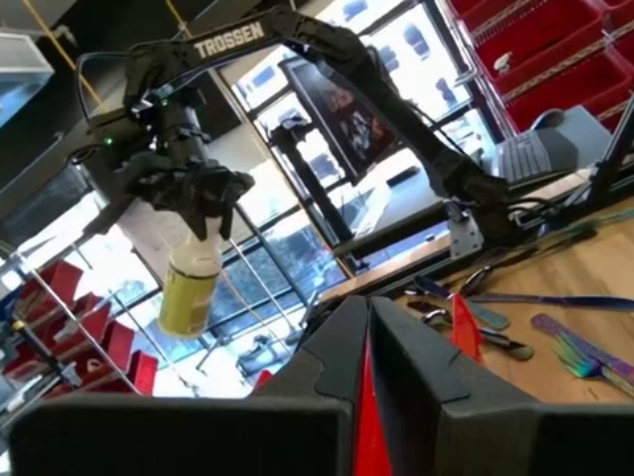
Operator: How far is the fork at 584,365 displaced vertically from the end effector's aim, in the end effector frame, in mm?
Robot: down by 188 mm
Operator: can u tell if the fork at 584,365 is left or right of gripper
Robot: right
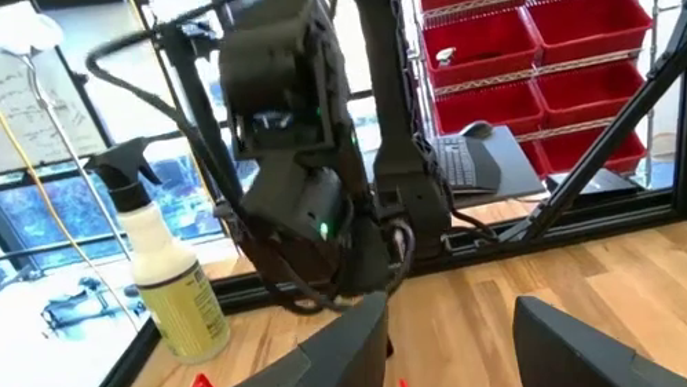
Operator: can u tell if the spray bottle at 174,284 is left or right of gripper
Robot: left
